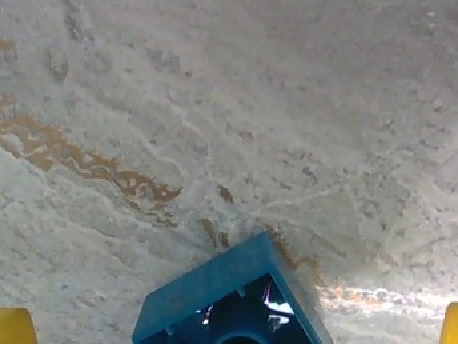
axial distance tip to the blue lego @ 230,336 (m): 0.008
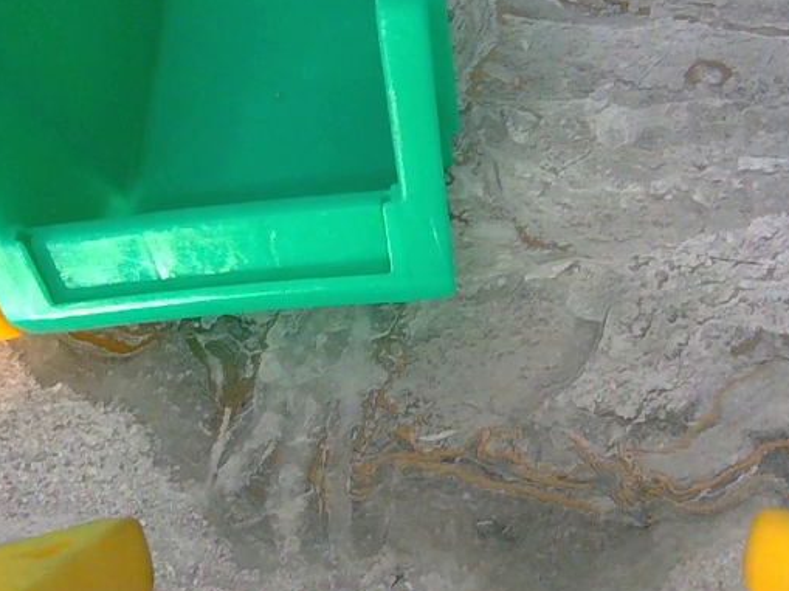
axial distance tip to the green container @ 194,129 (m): 0.153
